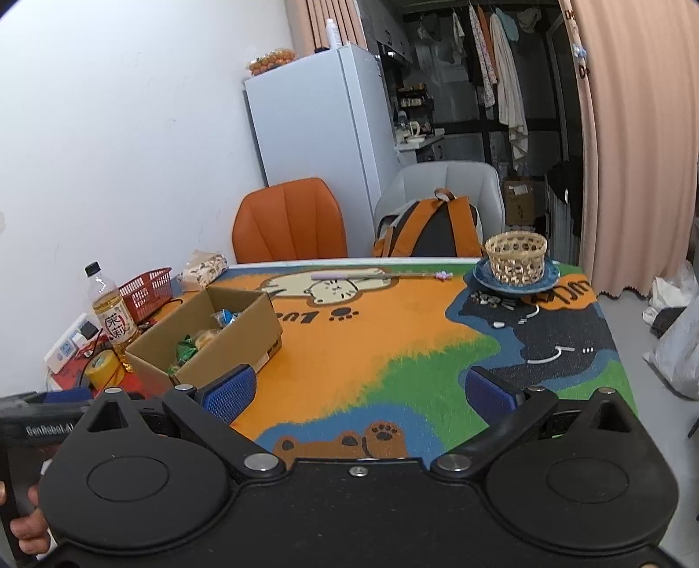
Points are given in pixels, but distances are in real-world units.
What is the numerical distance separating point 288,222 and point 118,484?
1392mm

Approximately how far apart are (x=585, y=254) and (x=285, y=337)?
167.3 cm

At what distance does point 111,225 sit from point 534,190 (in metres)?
3.145

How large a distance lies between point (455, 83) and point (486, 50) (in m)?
0.977

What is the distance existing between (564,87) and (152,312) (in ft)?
11.310

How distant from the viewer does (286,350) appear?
20.68 inches

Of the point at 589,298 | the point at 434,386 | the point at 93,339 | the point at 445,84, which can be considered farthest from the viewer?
the point at 445,84

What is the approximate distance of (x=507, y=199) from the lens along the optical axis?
8.629 feet

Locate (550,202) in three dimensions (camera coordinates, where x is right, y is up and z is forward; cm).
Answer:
(120.1, 49.5, 167.1)

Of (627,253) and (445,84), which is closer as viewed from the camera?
(627,253)

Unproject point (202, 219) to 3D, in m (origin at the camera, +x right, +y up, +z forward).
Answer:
(-0.575, 0.253, 1.180)

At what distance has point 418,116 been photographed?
114.67 inches

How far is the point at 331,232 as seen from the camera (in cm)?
132.1

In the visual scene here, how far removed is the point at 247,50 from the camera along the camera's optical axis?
128.6cm

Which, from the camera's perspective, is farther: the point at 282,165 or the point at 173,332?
the point at 282,165

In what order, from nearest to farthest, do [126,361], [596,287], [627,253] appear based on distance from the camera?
[126,361] < [627,253] < [596,287]

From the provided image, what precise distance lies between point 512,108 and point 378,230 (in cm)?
191.0

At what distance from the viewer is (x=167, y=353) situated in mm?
484

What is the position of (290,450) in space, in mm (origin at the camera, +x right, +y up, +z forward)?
(-69, -191, 341)

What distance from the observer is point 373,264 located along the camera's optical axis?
2.530ft

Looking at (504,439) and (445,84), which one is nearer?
(504,439)

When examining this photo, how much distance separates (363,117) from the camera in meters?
1.200

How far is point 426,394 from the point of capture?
1.243ft
